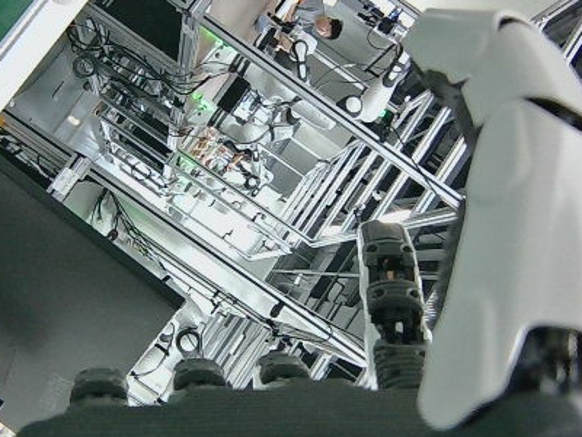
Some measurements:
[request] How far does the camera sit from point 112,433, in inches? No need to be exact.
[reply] The depth is 3 inches.
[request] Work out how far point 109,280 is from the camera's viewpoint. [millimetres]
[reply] Point 109,280 sits about 486 millimetres away.
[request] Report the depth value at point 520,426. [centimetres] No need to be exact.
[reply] Looks like 7 centimetres.
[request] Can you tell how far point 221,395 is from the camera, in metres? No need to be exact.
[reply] 0.09 metres from the camera.
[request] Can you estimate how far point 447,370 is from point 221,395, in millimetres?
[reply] Looks like 34 millimetres.
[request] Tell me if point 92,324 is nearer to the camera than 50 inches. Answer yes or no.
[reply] yes
